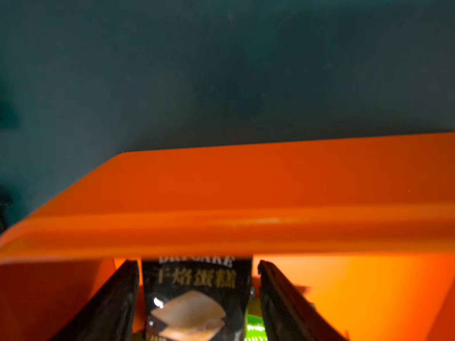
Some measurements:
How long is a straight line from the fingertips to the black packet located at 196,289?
around 3.2 cm

